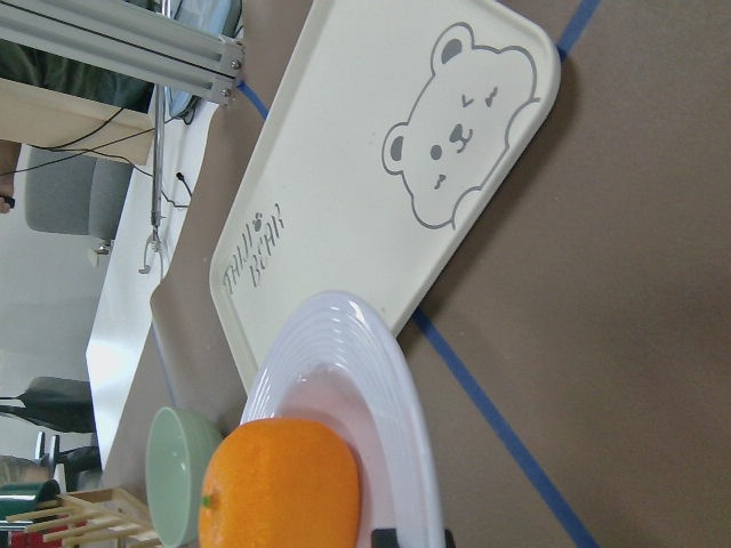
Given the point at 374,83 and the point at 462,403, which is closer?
the point at 462,403

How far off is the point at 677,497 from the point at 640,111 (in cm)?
17.7

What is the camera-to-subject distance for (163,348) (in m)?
0.905

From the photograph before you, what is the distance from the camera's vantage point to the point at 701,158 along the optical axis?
230 mm

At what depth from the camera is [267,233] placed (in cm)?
56.3

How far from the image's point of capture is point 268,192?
56.4 cm

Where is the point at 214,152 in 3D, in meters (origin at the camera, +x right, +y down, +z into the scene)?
(-0.207, -0.164, 0.721)

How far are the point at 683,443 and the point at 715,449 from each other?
0.013 metres

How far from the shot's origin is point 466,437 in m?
0.332

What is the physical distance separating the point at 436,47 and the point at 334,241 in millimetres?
181

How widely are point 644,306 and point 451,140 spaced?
16.4 centimetres

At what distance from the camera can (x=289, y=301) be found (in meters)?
0.524

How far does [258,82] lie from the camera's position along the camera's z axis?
0.602 meters

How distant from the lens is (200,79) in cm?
63.3

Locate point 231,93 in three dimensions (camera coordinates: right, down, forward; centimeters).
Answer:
(-17.1, -22.8, 67.1)

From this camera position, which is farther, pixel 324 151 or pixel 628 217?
pixel 324 151

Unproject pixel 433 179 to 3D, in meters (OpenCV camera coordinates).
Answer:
(0.047, -0.064, 0.364)

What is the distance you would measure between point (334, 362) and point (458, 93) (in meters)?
0.215

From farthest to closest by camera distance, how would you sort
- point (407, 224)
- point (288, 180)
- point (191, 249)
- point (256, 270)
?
point (191, 249) → point (256, 270) → point (288, 180) → point (407, 224)

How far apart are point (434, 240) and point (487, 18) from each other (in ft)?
0.471

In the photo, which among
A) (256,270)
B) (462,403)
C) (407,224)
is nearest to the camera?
(462,403)

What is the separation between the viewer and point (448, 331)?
34.9 cm

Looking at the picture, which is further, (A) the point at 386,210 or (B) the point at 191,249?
(B) the point at 191,249
